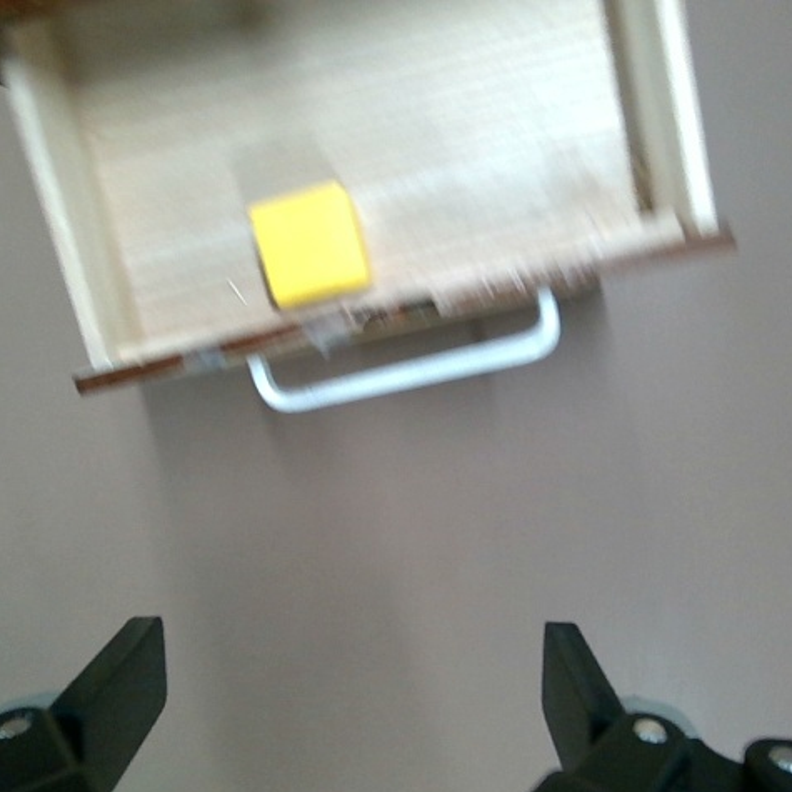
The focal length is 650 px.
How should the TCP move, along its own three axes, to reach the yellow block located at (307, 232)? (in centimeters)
Left: 3 centimeters, up: 13 centimeters, forward: 17 centimeters.
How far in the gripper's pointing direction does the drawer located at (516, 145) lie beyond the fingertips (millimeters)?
212 millimeters.
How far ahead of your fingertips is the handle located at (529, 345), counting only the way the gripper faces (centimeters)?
18 centimeters.
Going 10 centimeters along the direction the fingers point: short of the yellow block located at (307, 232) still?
Yes.
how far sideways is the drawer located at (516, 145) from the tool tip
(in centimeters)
Right: 8 centimeters.
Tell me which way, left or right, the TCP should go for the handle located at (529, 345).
Right.
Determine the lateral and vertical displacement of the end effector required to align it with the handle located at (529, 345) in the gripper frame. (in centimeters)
Right: 8 centimeters, up: 7 centimeters.
